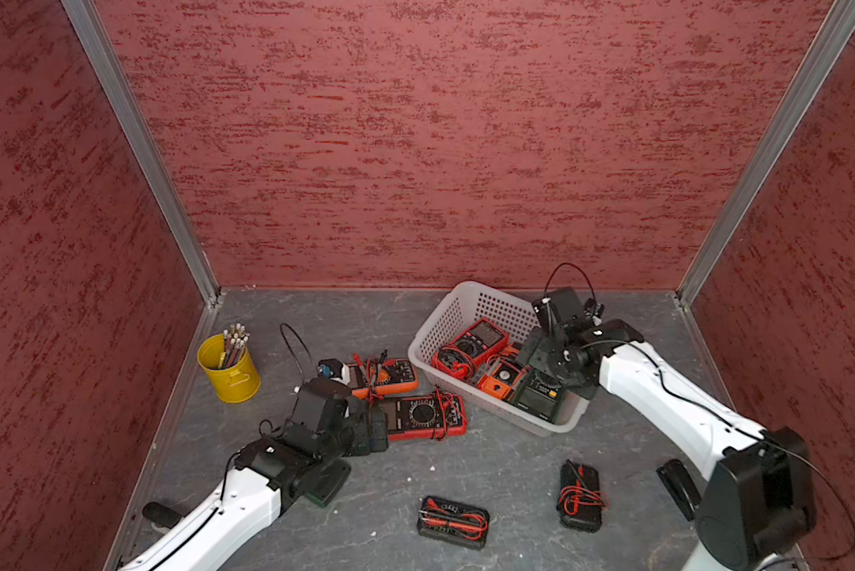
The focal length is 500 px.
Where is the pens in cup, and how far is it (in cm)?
(236, 336), 91.2 cm
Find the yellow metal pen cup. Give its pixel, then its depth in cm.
(239, 383), 97.2 cm
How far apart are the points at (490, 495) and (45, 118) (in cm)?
92.8
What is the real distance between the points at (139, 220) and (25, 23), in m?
0.348
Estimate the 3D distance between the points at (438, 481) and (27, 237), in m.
0.746
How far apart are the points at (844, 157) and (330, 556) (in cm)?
106.8
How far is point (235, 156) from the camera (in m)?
0.991
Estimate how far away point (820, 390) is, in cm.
85.1
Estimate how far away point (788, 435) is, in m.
0.479
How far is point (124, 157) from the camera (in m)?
0.934
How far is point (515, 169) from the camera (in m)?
1.004
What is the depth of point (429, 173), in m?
1.011
